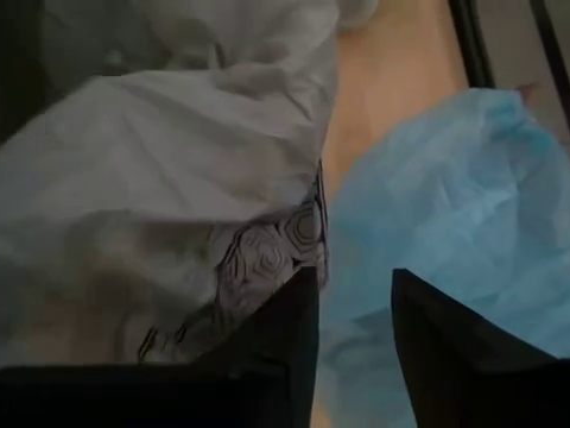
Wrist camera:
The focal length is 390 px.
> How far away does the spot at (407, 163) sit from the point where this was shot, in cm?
25.3 centimeters
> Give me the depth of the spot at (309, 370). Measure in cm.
8.1 centimeters
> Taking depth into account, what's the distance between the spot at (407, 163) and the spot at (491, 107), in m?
0.083 meters
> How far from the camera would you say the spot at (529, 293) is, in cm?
19.6 centimeters
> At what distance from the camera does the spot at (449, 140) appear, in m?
0.258 meters
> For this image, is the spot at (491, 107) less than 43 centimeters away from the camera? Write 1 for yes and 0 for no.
1
